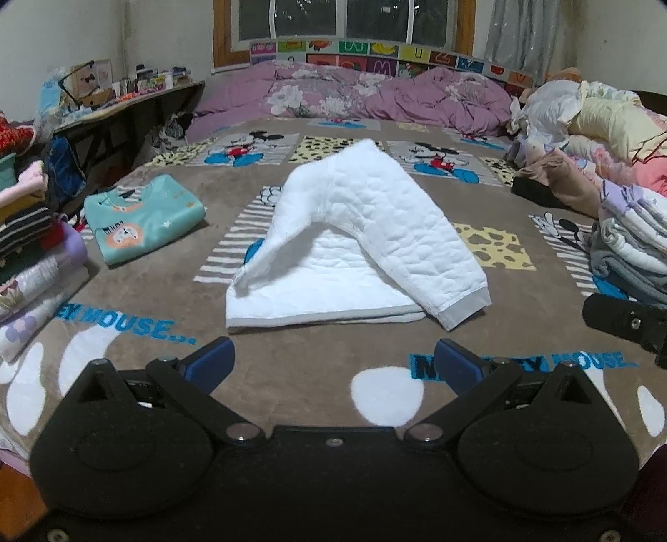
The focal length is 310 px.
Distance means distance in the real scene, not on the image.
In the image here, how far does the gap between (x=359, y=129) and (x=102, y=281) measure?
1.029 m

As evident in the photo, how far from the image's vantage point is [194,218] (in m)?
0.475

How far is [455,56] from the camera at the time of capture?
136.7 cm

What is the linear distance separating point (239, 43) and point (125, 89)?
2.463 ft

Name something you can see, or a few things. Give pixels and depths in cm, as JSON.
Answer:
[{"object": "brown Mickey Mouse blanket", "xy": [292, 367], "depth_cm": 29.5}, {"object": "purple floral duvet", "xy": [367, 91], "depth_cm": 133.2}, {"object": "white quilted garment", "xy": [354, 233], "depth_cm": 37.1}]

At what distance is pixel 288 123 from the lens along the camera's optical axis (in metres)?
1.182

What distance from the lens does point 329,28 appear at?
1378 mm

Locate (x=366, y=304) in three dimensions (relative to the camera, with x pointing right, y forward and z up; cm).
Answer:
(3.4, 34.7, -4.1)

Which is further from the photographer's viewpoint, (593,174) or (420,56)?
(420,56)

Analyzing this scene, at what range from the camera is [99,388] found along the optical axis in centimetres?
7.0

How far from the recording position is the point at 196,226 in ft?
1.665

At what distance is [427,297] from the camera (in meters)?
0.343

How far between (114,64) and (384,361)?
2332mm

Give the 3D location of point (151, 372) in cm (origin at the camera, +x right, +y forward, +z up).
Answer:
(-5.6, 7.9, -3.2)

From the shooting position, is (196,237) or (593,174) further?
(593,174)

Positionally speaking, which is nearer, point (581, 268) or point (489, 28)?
point (581, 268)

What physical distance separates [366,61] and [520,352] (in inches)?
67.64

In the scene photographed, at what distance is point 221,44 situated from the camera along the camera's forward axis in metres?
1.437
